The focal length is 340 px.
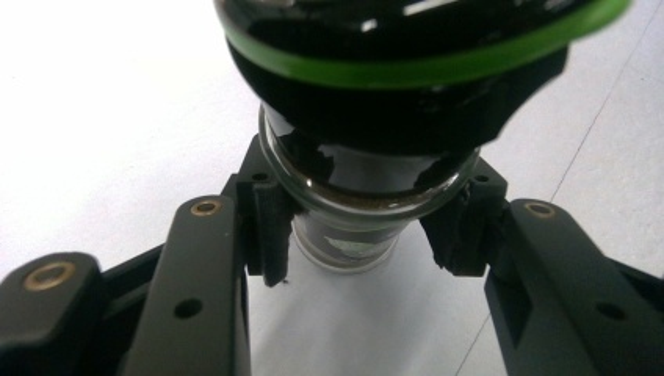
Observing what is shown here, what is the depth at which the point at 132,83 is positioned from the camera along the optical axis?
0.16 meters

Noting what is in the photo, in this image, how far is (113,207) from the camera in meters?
0.14

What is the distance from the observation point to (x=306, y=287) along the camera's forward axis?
0.413ft

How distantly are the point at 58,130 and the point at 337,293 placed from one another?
0.454 ft

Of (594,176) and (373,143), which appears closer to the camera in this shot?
(373,143)

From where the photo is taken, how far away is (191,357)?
0.03 metres

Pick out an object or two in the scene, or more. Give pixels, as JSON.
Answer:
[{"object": "jar", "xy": [350, 235]}]

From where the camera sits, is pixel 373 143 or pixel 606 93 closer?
pixel 373 143

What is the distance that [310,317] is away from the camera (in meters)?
0.12

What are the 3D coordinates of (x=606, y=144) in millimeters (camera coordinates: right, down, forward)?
(123, -19, 151)

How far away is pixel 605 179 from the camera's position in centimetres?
14.5

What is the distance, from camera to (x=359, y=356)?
0.12 metres

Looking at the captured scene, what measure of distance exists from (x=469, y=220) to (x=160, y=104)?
14.4 centimetres

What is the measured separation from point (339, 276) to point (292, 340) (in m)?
0.03

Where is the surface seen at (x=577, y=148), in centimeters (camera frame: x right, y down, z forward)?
(10.9, -1.8, 15.0)

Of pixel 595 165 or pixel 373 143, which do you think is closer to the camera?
pixel 373 143

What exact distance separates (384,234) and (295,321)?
6.8cm

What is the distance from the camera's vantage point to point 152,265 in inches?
1.93
